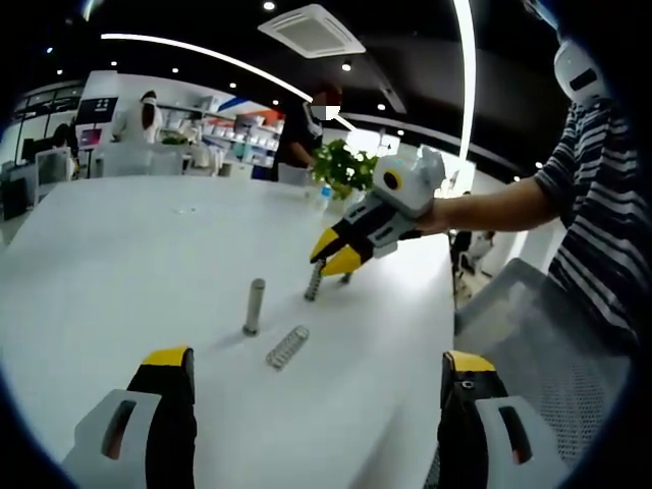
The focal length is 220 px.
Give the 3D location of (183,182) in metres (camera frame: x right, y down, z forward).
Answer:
(-0.574, -0.290, 0.729)

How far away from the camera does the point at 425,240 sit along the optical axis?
1017mm

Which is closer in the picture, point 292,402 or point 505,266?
point 292,402

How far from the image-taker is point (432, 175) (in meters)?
0.205

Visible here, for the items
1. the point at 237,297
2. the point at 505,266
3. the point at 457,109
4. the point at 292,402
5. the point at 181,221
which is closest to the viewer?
the point at 292,402

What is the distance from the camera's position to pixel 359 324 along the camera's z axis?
0.254m

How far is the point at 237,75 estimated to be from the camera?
3364 millimetres

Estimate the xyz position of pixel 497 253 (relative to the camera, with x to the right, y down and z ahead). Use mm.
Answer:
(3844, 9, 3568)

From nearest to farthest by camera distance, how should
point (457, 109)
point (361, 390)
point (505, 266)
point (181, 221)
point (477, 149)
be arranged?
point (361, 390)
point (505, 266)
point (181, 221)
point (457, 109)
point (477, 149)

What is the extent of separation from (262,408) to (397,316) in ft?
0.766

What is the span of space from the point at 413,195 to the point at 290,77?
4990 millimetres

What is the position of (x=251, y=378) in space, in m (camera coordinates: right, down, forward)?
(-0.056, 0.100, 0.144)

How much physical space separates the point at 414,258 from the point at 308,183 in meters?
1.076

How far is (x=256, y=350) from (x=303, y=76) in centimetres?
497.3

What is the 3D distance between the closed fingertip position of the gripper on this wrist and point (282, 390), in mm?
67

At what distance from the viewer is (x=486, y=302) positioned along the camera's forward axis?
305 millimetres

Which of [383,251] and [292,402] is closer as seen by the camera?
[292,402]

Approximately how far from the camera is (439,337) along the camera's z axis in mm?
266

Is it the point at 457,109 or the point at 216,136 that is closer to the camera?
the point at 457,109

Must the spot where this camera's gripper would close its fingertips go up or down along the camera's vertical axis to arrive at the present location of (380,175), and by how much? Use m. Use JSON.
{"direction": "up", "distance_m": 0.152}

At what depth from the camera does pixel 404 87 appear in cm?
281.6

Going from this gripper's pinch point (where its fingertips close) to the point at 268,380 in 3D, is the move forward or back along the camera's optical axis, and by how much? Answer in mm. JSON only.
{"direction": "forward", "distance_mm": 32}

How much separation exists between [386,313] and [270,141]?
17.111ft

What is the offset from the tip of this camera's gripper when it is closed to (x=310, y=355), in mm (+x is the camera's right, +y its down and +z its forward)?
(-15, 38, 72)

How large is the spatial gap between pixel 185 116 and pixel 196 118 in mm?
249

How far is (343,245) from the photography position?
0.274m

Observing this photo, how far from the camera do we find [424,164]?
0.209 meters
